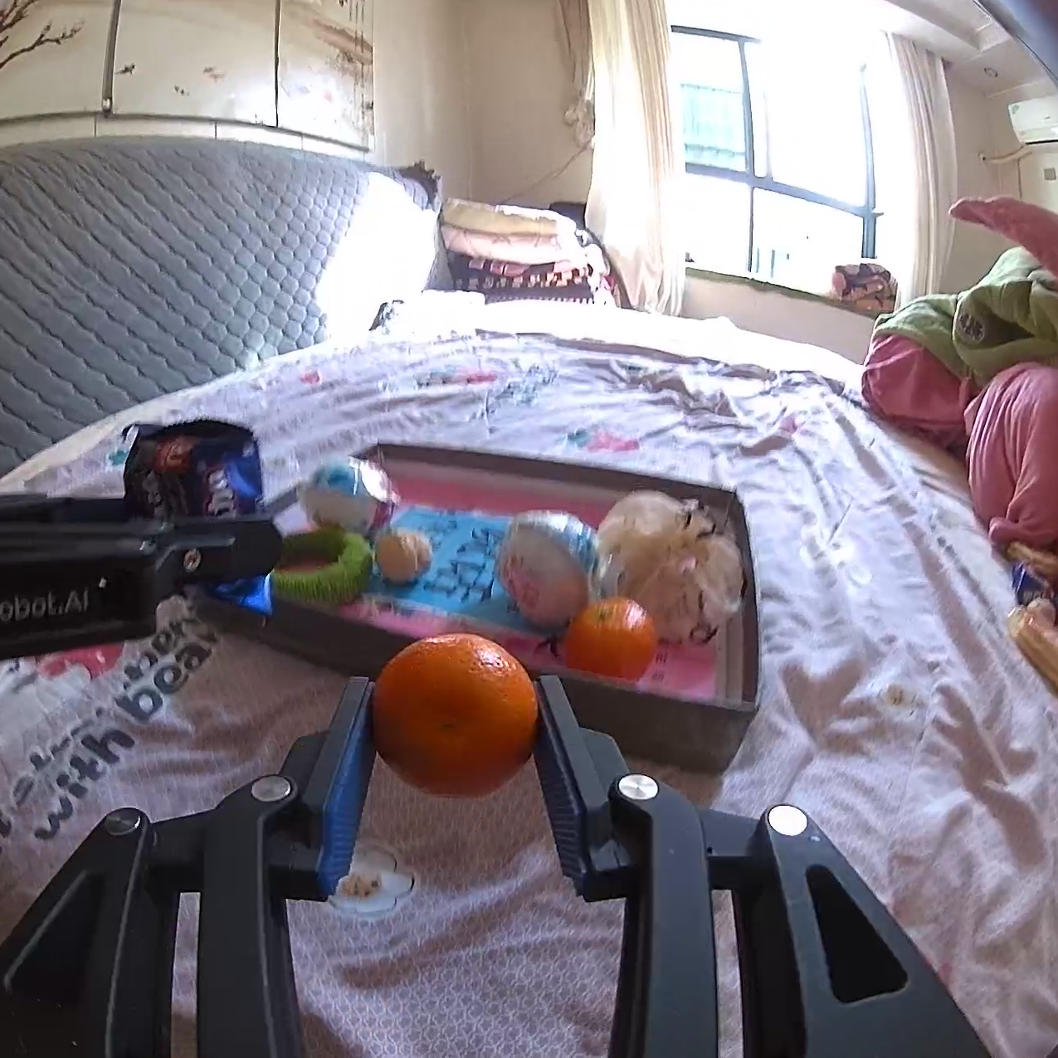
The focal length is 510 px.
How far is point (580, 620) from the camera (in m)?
0.212
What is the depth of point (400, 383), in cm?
67.1
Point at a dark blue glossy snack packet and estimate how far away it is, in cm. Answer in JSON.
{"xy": [192, 468], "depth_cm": 13.4}
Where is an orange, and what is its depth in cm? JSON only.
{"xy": [454, 711], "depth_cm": 10.1}
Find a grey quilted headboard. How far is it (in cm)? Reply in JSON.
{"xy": [154, 265], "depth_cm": 69.5}
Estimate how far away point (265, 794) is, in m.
0.071
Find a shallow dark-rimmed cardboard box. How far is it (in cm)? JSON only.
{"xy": [694, 733], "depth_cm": 16.9}
